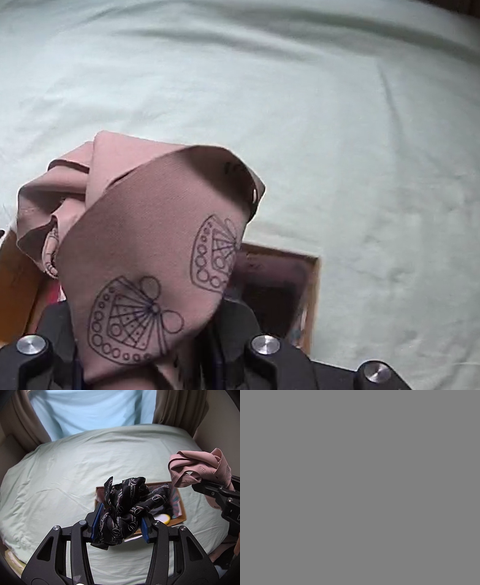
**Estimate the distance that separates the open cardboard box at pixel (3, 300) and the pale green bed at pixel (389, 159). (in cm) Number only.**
52.1

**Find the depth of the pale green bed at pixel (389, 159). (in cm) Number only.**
50.9

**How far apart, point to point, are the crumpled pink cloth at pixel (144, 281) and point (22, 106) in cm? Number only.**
59.5

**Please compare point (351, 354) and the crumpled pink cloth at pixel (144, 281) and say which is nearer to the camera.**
crumpled pink cloth at pixel (144, 281)

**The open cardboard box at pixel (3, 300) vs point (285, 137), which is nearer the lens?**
open cardboard box at pixel (3, 300)

